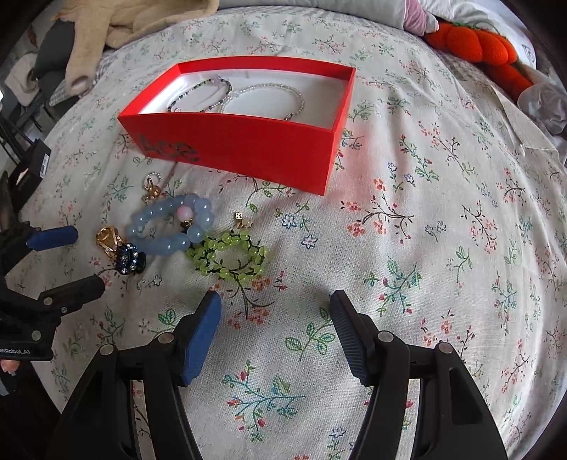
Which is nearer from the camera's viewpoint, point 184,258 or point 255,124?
point 255,124

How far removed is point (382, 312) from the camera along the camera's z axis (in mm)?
116

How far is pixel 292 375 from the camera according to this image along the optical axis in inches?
3.98

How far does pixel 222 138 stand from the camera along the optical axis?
121mm

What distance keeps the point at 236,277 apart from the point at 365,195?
4.08 inches

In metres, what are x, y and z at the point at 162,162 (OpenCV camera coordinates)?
(-0.106, -0.071, 0.172)

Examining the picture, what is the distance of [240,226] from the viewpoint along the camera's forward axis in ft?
0.458

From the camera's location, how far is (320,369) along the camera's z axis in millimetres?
102

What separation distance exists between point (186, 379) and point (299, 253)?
9.4cm

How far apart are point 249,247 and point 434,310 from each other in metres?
0.131

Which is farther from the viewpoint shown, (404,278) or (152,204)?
(152,204)

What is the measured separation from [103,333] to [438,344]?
8.08 inches

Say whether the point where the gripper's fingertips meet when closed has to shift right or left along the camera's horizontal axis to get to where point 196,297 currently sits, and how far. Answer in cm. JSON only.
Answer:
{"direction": "left", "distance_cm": 4.9}

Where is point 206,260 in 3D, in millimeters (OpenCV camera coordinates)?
(-44, 13, 129)

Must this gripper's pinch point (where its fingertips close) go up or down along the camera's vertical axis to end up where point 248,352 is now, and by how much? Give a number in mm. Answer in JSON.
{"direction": "down", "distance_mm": 25}

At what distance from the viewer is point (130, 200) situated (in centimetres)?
15.9

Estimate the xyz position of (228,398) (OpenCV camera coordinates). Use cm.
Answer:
(-2.7, 8.8, 9.5)

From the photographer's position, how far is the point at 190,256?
0.428 ft

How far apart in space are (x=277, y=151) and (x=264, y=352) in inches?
4.39

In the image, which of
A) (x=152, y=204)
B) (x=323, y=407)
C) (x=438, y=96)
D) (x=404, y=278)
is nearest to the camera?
(x=323, y=407)

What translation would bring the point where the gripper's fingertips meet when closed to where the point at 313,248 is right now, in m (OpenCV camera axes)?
(0.021, -0.031, 0.003)

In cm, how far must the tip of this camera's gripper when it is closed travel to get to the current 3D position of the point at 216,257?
4.6

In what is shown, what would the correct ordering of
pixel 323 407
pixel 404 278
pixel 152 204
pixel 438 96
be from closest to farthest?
1. pixel 323 407
2. pixel 404 278
3. pixel 152 204
4. pixel 438 96

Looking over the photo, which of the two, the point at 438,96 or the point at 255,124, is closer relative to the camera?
the point at 255,124

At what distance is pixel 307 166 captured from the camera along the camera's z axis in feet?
0.394

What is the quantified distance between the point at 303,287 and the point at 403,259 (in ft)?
0.230

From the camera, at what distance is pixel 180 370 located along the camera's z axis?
6.1 centimetres
